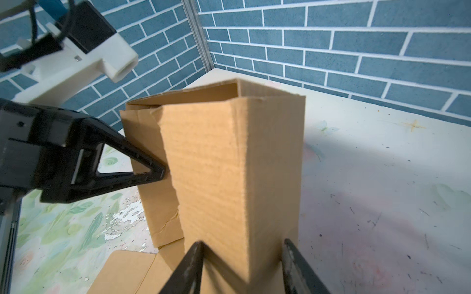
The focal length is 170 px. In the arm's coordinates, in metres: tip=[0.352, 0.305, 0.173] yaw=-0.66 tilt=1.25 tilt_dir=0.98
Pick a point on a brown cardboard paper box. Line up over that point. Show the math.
Brown cardboard paper box: pixel (224, 131)
Spot straight below the gripper: (237, 248)
Gap right in the picture ≈ 0.009 m, ignoring height (the point only appears left of the landing spot because of the viewpoint)
Gap up in the picture ≈ 0.016 m
Picture right, in the arm's axes = (cos(yaw), sin(yaw)) = (cos(-0.66), sin(-0.66)) = (0.790, -0.613)
Picture up, in the arm's axes = (-sin(yaw), cos(yaw)) = (0.613, 0.790)
Move = gap right × picture right + gap up × picture up = 0.009 × (0.790, -0.613) + 0.016 × (0.613, 0.790) = (0.017, 0.007) m
New position = tip + move = (0.352, 0.305) + (0.017, 0.007) = (0.369, 0.312) m
Length of the move = √(0.017² + 0.007²) = 0.018 m
Lined up before the move (within 0.02 m)? 0.018 < 0.02, so yes
